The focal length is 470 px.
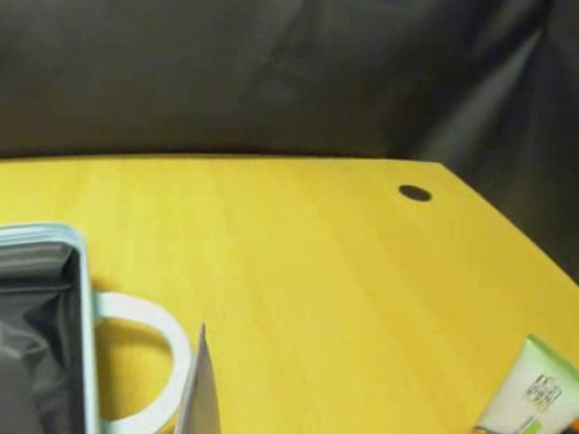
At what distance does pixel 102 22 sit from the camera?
536 mm

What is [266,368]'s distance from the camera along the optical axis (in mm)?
339

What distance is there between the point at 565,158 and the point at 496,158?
151 mm

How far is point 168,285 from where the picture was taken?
0.411 m

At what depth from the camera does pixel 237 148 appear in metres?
0.704

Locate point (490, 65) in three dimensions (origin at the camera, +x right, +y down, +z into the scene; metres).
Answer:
(0.376, -0.315, 0.744)

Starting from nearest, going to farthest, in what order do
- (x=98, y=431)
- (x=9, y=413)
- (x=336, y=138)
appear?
(x=98, y=431) < (x=9, y=413) < (x=336, y=138)

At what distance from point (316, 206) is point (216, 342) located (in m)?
0.293

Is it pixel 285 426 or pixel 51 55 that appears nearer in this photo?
pixel 285 426

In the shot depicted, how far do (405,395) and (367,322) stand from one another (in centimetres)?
9.3

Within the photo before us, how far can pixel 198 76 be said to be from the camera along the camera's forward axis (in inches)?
24.51

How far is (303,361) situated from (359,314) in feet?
0.292

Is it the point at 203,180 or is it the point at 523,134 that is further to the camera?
the point at 523,134

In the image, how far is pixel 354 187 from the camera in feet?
2.194

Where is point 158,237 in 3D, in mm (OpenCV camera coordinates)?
(-141, 25, 482)

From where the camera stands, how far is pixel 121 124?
0.628 m

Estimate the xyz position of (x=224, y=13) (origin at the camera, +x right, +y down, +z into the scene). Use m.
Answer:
(-0.076, -0.325, 0.583)

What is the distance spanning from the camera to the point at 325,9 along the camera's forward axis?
24.41 inches

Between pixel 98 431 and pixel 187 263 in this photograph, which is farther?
pixel 187 263

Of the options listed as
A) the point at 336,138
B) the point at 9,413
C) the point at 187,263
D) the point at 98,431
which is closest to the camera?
the point at 98,431

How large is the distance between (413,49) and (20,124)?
0.620 metres

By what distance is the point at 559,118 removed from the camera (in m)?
0.740

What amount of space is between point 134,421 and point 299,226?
35.3 centimetres
